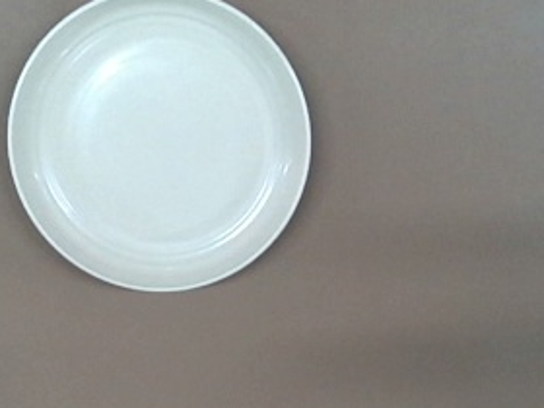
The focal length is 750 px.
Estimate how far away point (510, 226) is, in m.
0.54
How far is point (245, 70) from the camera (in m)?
0.49
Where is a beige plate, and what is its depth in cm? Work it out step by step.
Pixel: (160, 138)
Opposite edges: (50, 31), (267, 248)
Size in the image = √((267 - 50)² + (248 - 31)²) = 307 px
Real size ≈ 19.9 cm
Depth = focal length × real size / size in the image = 750 × 19.9 / 307 = 48.6 cm
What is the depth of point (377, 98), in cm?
51.0
